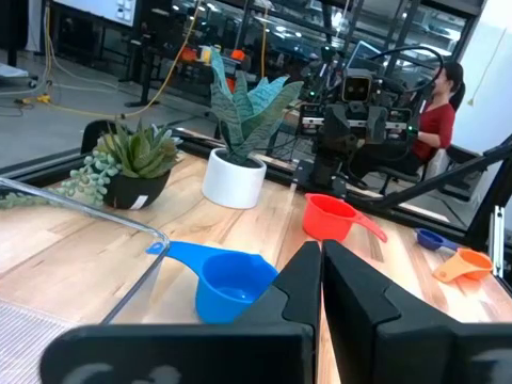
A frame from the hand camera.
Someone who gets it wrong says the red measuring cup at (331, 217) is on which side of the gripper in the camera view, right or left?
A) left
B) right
A
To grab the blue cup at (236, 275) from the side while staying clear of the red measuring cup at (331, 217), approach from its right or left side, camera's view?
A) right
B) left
B
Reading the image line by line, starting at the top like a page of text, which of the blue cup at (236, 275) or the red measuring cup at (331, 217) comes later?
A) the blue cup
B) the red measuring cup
A
